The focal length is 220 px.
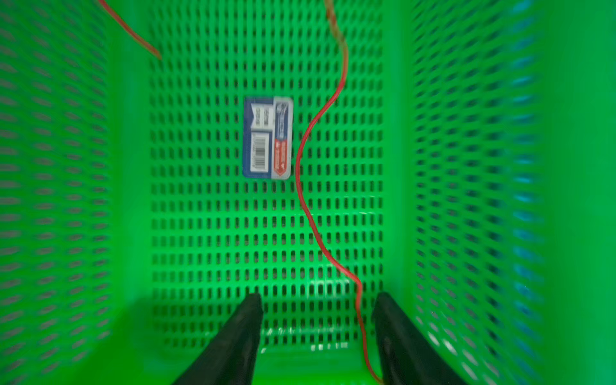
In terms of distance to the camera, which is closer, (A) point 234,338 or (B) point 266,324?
(A) point 234,338

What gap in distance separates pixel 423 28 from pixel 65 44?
8.15 inches

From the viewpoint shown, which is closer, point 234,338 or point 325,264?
point 234,338

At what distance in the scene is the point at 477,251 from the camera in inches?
4.09

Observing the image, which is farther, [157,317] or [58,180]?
[157,317]

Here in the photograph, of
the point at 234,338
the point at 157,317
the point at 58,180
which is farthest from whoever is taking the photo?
the point at 157,317

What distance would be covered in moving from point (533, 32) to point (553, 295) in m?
0.093

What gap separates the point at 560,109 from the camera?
0.076 meters

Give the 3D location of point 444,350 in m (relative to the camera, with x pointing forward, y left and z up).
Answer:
(0.122, -0.074, -0.087)

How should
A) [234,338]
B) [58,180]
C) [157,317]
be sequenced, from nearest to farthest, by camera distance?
[234,338] → [58,180] → [157,317]

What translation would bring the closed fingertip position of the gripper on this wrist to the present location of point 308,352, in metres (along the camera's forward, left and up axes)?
(0.058, 0.004, -0.061)

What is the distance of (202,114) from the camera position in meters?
0.148

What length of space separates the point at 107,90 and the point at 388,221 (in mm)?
202

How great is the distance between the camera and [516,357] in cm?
8.9

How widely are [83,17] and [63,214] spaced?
105 mm

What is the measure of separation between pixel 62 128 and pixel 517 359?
23.9 centimetres

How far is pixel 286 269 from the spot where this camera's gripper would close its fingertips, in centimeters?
6.1

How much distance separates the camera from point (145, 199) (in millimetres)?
146

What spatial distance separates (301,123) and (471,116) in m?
0.102

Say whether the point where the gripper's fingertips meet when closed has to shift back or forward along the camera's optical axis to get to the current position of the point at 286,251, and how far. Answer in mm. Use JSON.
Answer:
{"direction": "forward", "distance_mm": 58}

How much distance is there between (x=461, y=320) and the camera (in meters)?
0.112

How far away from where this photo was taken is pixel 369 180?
0.512ft

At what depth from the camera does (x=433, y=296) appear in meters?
0.130

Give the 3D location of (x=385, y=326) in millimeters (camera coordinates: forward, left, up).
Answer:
(82, -27, -50)

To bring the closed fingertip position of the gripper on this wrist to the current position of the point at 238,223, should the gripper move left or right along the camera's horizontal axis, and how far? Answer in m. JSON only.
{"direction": "left", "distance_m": 0.055}

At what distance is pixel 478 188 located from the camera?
4.08 inches

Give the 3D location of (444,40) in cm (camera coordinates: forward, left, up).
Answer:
(12.2, -7.4, 7.7)
